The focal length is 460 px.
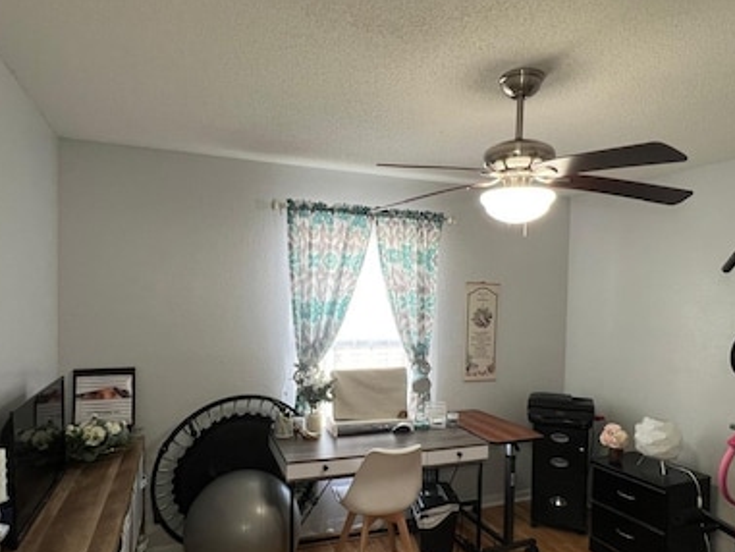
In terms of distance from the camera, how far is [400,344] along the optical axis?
3451 millimetres

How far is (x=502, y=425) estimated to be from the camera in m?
3.19

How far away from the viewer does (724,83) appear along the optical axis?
6.23ft

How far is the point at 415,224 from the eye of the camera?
3.44 m

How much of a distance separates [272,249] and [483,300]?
1.70 meters

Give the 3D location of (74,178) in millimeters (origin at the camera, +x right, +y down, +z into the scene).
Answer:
(-1706, -549, 2775)

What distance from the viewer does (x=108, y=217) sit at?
2827 mm

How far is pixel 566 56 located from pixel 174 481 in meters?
3.01

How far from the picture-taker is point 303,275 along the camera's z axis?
3153 millimetres

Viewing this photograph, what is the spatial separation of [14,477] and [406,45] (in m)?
1.98

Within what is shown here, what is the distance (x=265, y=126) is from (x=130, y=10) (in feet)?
3.19

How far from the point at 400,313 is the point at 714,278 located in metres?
2.00

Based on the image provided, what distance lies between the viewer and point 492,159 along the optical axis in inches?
69.9

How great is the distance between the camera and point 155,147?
9.55 feet

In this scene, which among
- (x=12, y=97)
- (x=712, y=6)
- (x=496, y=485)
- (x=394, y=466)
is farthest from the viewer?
(x=496, y=485)

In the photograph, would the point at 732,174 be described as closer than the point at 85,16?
No

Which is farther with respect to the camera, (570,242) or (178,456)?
(570,242)

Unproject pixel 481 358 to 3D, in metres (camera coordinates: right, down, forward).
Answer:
(0.92, 0.68, 3.66)

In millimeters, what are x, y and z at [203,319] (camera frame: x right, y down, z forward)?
(-1053, 297, 2972)

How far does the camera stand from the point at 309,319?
314 cm

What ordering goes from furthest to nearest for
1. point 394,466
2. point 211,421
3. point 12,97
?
point 211,421 > point 394,466 > point 12,97

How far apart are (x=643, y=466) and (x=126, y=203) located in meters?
3.63
